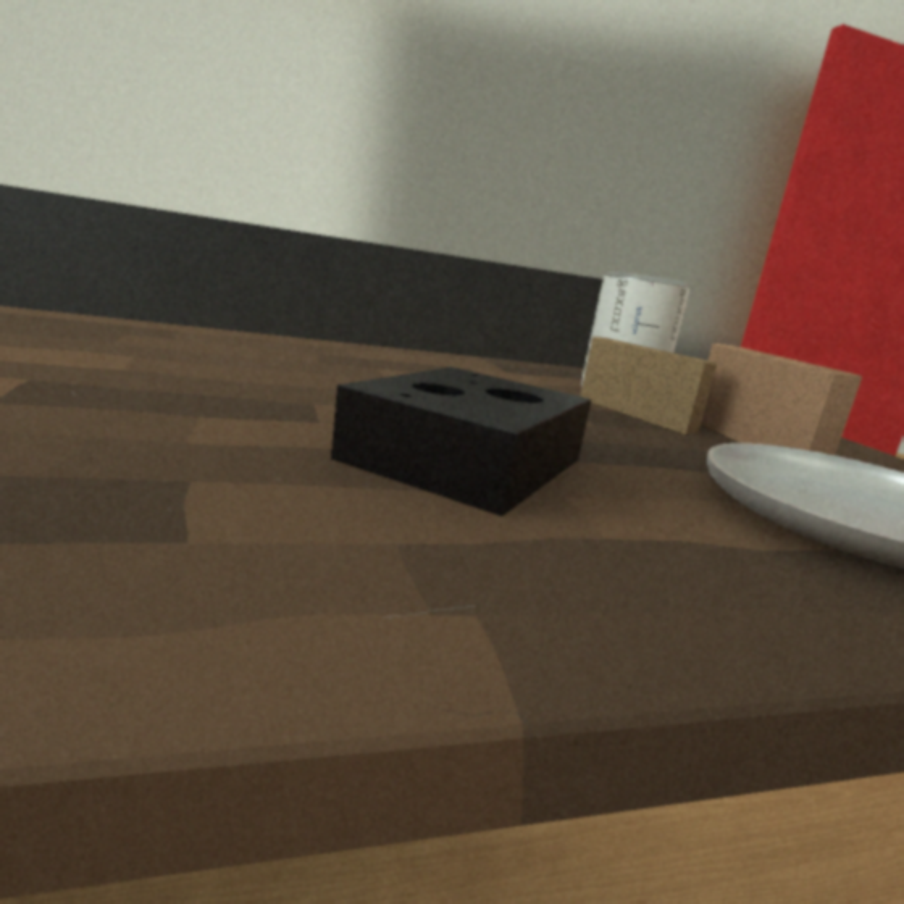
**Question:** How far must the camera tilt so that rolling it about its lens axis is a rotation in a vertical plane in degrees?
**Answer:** 17 degrees.

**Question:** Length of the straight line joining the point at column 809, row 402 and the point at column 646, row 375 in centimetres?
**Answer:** 11.6 cm.

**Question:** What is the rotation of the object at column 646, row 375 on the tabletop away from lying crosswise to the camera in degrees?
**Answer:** 54 degrees.

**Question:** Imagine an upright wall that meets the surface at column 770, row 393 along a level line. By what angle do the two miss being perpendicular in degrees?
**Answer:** 90 degrees.

